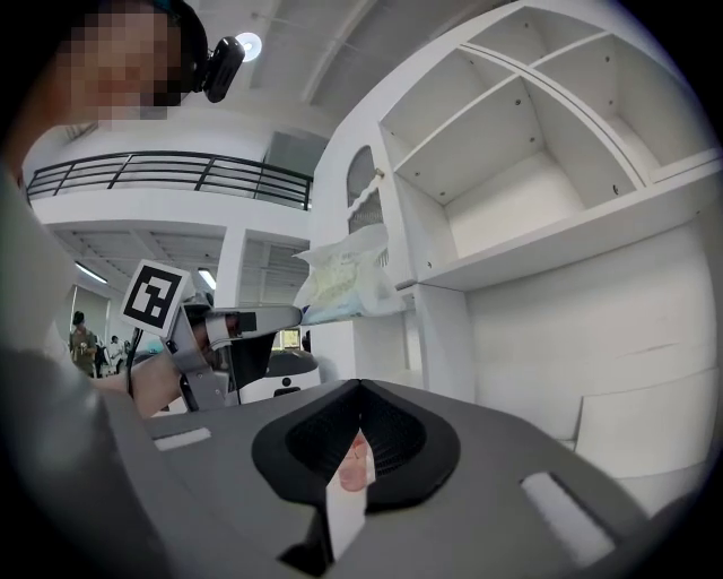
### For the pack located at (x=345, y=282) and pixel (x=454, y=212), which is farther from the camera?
pixel (x=454, y=212)

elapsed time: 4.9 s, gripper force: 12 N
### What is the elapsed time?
4.9 s

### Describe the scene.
A wide-angle view shows a bright indoor space with white shelving on the right and a balcony with a dark railing on the left. Another gripper, with a black-and-white square marker on it, holds a clear plastic package near the shelves. A person with a blurred face is at the upper left, and more people are in the background.

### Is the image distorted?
Yes, it has strong fisheye distortion with dark corners.

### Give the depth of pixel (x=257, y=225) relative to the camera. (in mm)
1748

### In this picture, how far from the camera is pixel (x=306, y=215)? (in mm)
2162

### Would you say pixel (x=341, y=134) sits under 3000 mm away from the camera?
yes

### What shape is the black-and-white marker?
The marker is square.

